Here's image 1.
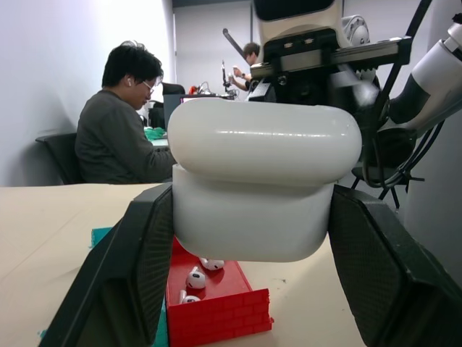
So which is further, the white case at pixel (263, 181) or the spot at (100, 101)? The spot at (100, 101), I'd say.
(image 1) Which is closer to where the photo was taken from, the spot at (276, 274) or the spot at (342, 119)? The spot at (342, 119) is nearer the lens.
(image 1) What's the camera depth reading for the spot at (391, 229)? Close to 6.6 centimeters.
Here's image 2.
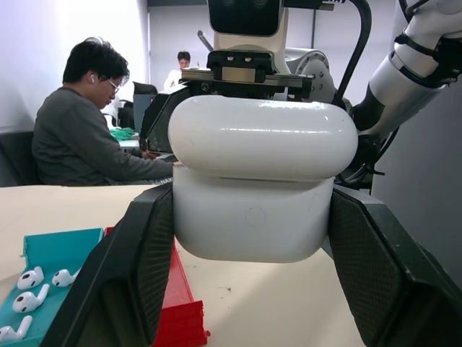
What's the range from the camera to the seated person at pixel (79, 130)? I'd say 92.0 centimeters.
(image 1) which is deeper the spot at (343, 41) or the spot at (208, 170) My answer is the spot at (343, 41).
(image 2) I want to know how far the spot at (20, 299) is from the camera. The camera is 26.2 centimeters from the spot at (20, 299).
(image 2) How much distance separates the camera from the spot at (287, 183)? About 8.4 centimeters from the camera.
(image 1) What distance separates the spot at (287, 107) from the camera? Approximately 8.4 centimeters.
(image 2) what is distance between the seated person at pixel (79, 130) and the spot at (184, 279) Estimated: 80.7 centimeters.
